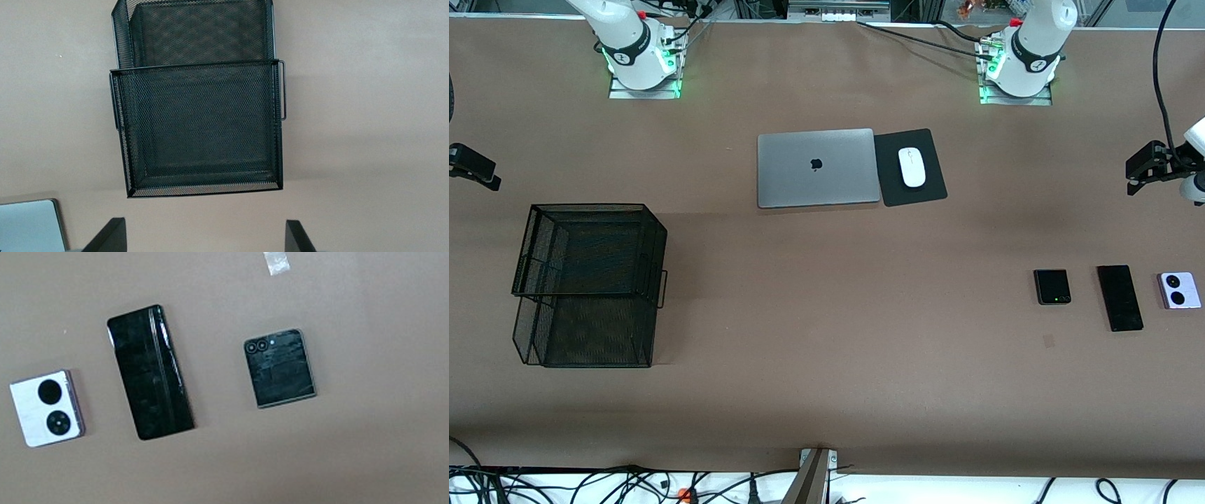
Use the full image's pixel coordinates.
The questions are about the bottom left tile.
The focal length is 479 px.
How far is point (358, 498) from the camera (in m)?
0.578
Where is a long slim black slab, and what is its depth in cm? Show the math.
Position in the image: (150, 372)
Endpoints: (133, 311), (168, 435)
Size in pixels = √((168 - 133)² + (435 - 311)²) = 129 px
Actual size ≈ 15.7 cm
Distance = focal length × actual size / size in pixels = 479 × 15.7 / 129 = 58.3 cm
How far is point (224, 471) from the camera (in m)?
0.591
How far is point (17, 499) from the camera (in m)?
0.619
